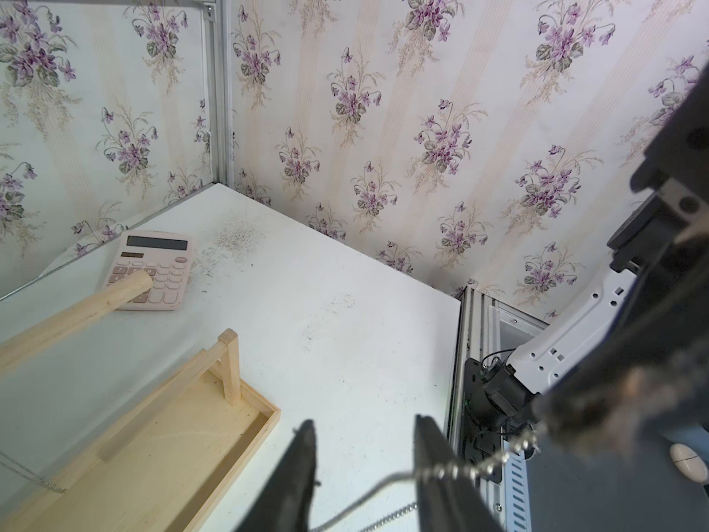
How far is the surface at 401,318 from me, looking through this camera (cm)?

64.8 cm

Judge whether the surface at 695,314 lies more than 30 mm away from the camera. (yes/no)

Yes

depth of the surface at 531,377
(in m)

0.409 m

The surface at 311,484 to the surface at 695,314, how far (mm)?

93 mm

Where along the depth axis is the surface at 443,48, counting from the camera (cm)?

53.6 cm

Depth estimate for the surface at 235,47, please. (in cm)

67.0 cm

